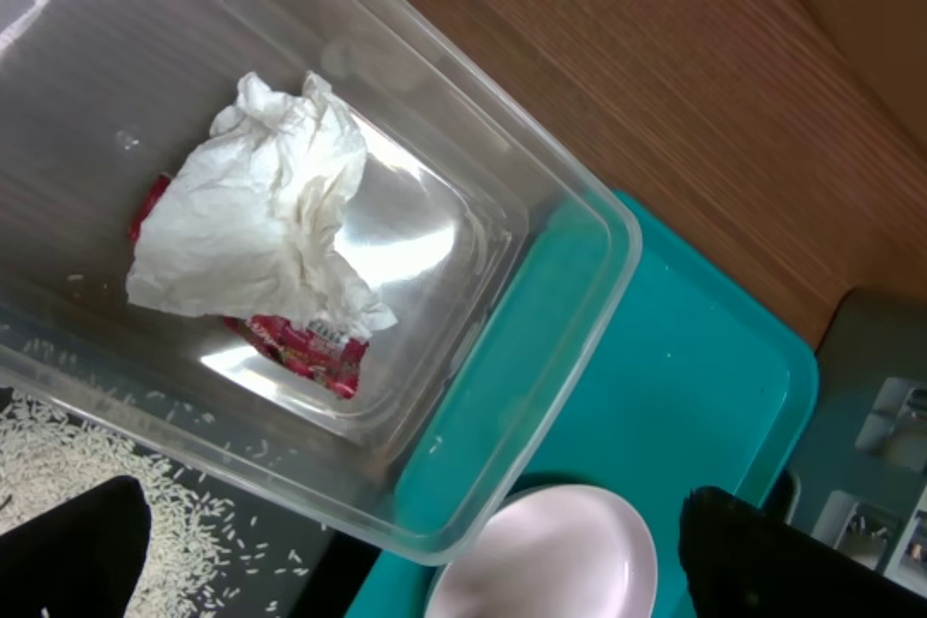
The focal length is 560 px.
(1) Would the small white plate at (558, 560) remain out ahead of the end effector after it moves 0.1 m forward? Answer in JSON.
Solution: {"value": true}
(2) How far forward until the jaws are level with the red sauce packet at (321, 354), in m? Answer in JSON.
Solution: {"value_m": 0.17}
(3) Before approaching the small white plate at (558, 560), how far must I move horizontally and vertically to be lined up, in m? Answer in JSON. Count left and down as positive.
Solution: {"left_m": -0.10, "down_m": 0.27}
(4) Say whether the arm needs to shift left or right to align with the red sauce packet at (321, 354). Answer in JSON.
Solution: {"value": "left"}
